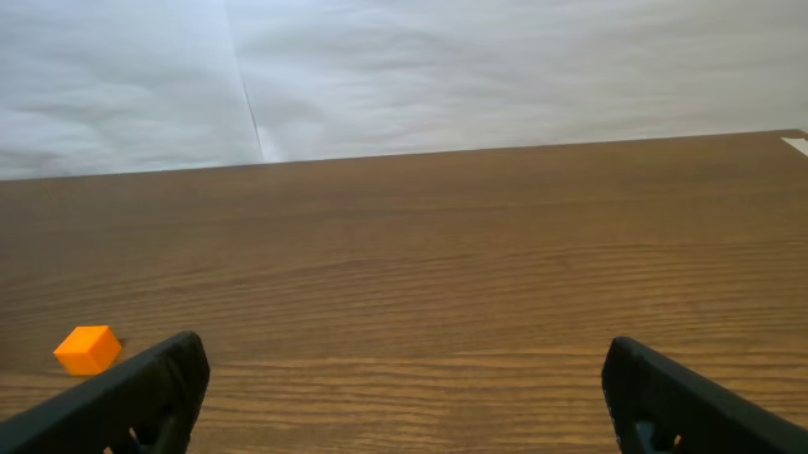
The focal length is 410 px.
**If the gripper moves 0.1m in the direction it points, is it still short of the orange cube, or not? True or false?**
true

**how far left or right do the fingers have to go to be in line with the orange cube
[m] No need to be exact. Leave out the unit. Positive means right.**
-0.24

